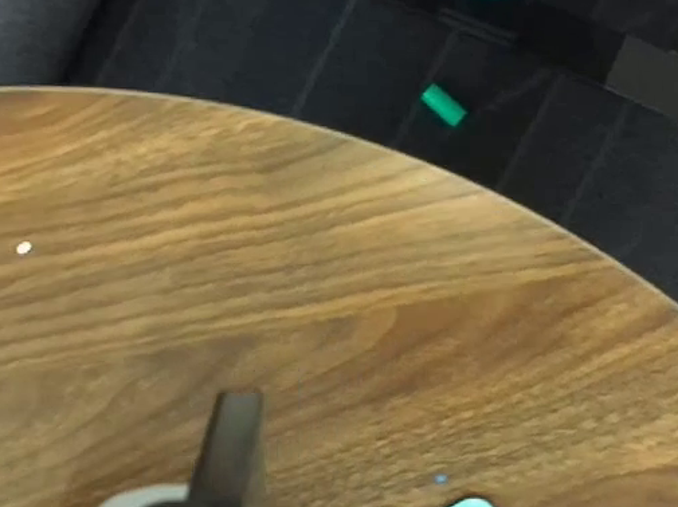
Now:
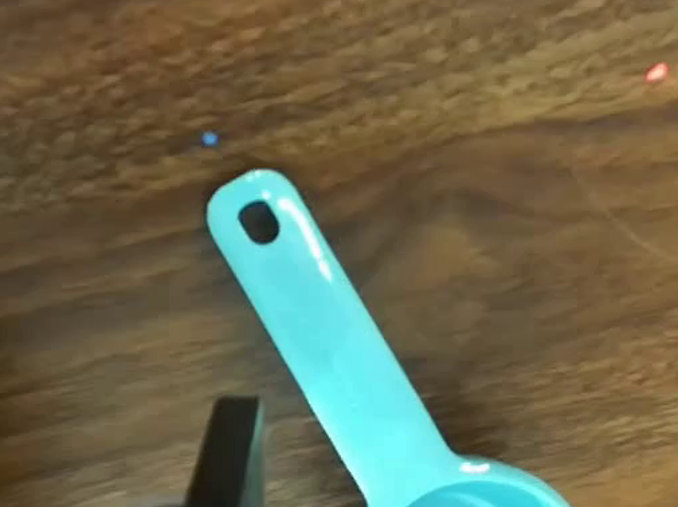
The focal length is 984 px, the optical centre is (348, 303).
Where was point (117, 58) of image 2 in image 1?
[386, 430]
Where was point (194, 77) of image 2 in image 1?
[431, 440]
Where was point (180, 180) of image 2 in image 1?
[423, 503]
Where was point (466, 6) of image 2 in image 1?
[608, 393]
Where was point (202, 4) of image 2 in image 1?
[436, 398]
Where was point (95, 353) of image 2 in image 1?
out of view
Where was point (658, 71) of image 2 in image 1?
out of view
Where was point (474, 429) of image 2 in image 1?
out of view
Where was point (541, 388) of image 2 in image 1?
out of view
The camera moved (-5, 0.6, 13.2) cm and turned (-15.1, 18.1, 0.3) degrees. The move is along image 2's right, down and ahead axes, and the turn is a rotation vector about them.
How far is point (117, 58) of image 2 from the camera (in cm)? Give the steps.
In image 1: (386, 430)
Lens distortion: small
Corrected for the turn = (386, 430) rotated by (15.1, -18.1, -0.3) degrees = (66, 167)
Disparity in y = 167 - 58 = 109 px
Pixels from centre = 167 - 303 = -136 px
Depth = (focal length * move down - pixels from centre * move ahead) / disparity = (984 * 0.6 - (-136) * 13.2) / 109 = (590.4 - (-1795.2)) / 109 = 2385.6 / 109 = 21.9 cm
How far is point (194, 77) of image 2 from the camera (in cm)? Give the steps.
In image 1: (431, 440)
Lens distortion: small
Corrected for the turn = (431, 440) rotated by (15.1, -18.1, -0.3) degrees = (114, 177)
Disparity in y = 177 - 77 = 100 px
Pixels from centre = 177 - 303 = -126 px
Depth = (focal length * move down - pixels from centre * move ahead) / disparity = (984 * 0.6 - (-126) * 13.2) / 100 = (590.4 - (-1663.2)) / 100 = 2253.6 / 100 = 22.5 cm
